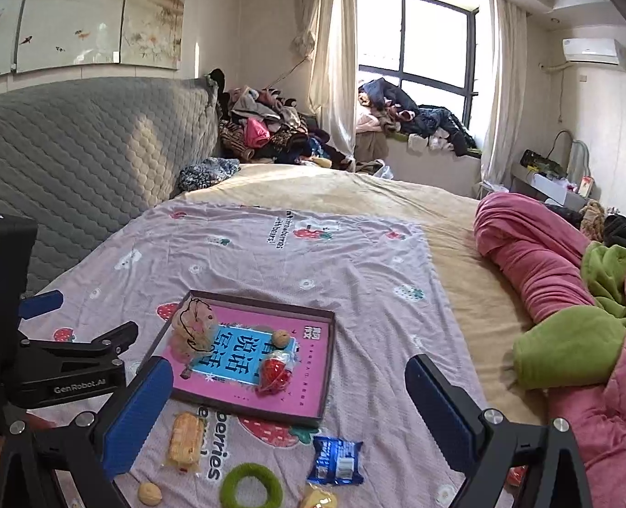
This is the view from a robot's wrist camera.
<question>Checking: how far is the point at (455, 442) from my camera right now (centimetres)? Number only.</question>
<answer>6.5</answer>
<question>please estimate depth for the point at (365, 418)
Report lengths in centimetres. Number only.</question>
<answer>36.4</answer>
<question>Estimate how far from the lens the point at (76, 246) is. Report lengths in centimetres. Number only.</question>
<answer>65.9</answer>
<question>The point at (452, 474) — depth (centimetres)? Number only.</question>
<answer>26.8</answer>
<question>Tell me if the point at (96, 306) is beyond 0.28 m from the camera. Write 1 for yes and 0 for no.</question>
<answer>1</answer>
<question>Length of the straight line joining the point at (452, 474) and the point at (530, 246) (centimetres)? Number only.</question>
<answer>65.3</answer>
